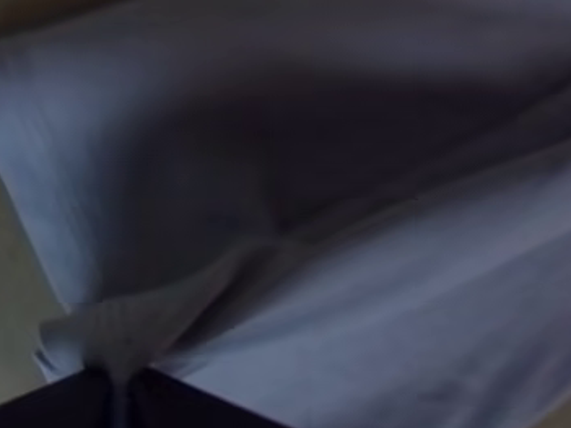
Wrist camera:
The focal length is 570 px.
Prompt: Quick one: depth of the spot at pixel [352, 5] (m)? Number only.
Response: 0.181

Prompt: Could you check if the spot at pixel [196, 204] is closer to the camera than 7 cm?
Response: No

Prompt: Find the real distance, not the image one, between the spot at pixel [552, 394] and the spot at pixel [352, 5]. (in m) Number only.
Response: 0.179

